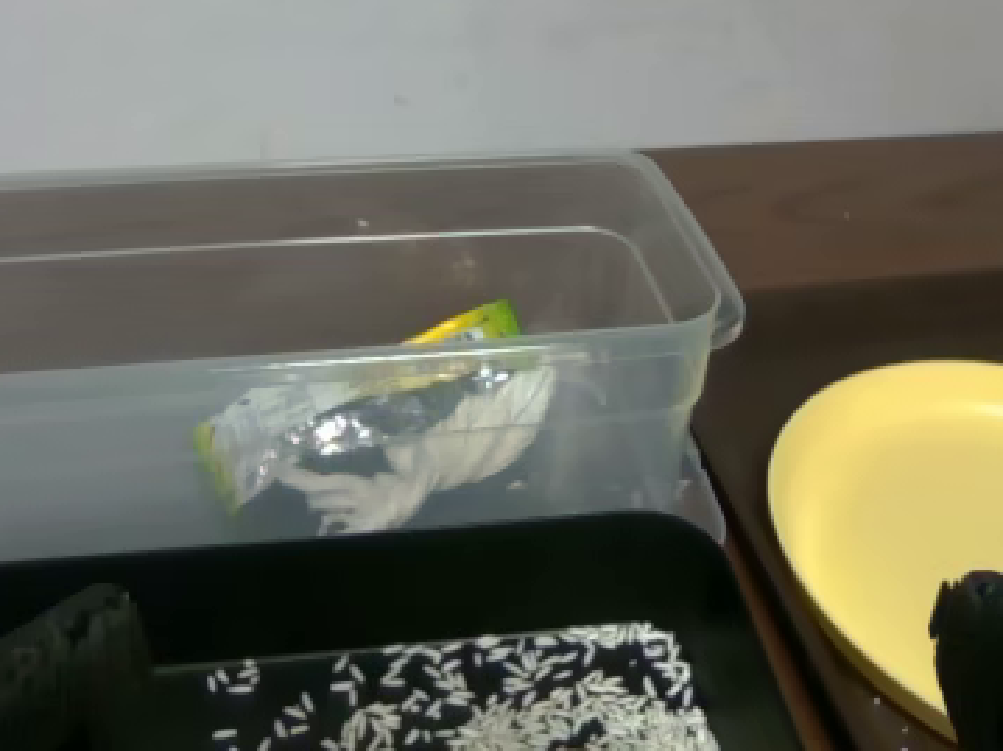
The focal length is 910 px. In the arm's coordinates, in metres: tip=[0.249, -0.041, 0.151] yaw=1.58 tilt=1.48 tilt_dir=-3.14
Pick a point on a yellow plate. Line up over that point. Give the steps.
Yellow plate: pixel (954, 467)
Going straight down, the gripper lands: below the picture
Error right in the picture: about 0.167 m
Error up in the picture: about 0.200 m
Picture right, in the arm's axes = (cos(yaw), sin(yaw)) = (cos(1.58), sin(1.58)) = (-0.009, 1.000)
Picture up, in the arm's axes = (-sin(yaw), cos(yaw)) = (-1.000, -0.009)
Move = error right * picture right + error up * picture up = 0.167 * (-0.009, 1.000) + 0.200 * (-1.000, -0.009) = (-0.202, 0.165) m
New position = tip + move = (0.249, -0.041) + (-0.202, 0.165) = (0.047, 0.124) m
Length of the move = sqrt((-0.202)^2 + 0.165^2) = 0.261 m
Lined up already (within 0.02 m)? 0.261 >= 0.02, so no
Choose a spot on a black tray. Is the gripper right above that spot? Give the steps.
Black tray: pixel (294, 601)
Going straight down, the gripper lands: below the picture
Error right in the picture: about -0.064 m
Error up in the picture: about 0.117 m
Picture right, in the arm's axes = (cos(yaw), sin(yaw)) = (cos(1.58), sin(1.58)) = (-0.009, 1.000)
Picture up, in the arm's axes = (-sin(yaw), cos(yaw)) = (-1.000, -0.009)
Move = error right * picture right + error up * picture up = -0.064 * (-0.009, 1.000) + 0.117 * (-1.000, -0.009) = (-0.116, -0.065) m
New position = tip + move = (0.249, -0.041) + (-0.116, -0.065) = (0.133, -0.106) m
Length of the move = sqrt((-0.116)^2 + (-0.065)^2) = 0.133 m
Lined up (within 0.02 m)? 0.133 >= 0.02, so no
